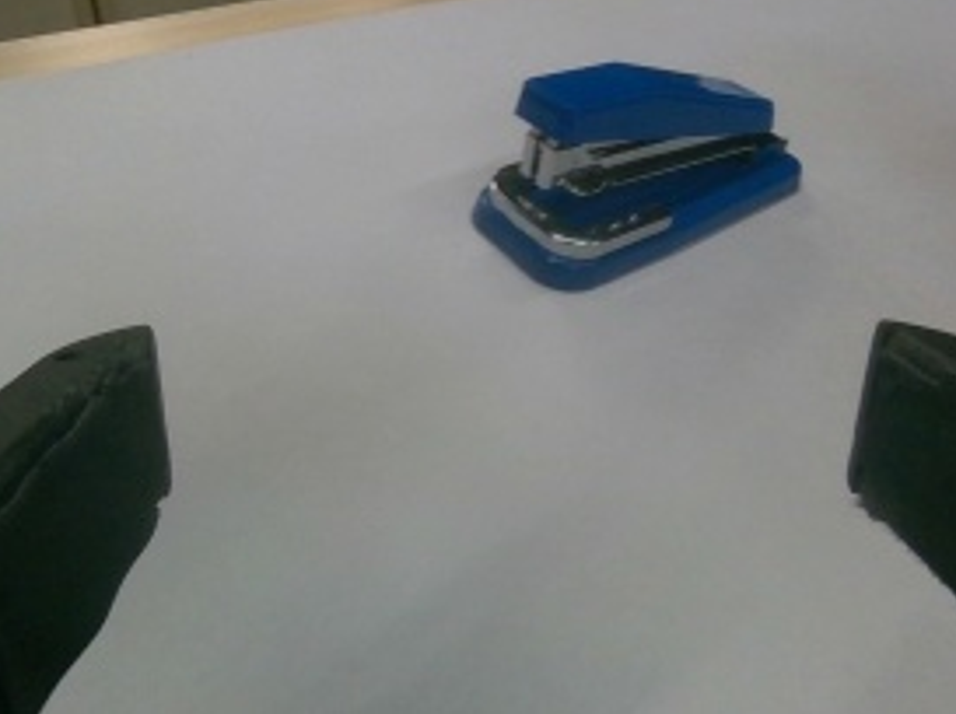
<question>For a two-finger grasp, how wide is the stapler at pixel (656,159)?
A) 40 mm
B) 23 mm
C) 70 mm</question>
<answer>C) 70 mm</answer>
<question>How much length does the stapler at pixel (656,159) have?
A) 236 mm
B) 116 mm</question>
<answer>B) 116 mm</answer>
<question>Quick check: width of the blue lid at pixel (614,103)? Roughly is fine.</question>
<answer>23 mm</answer>
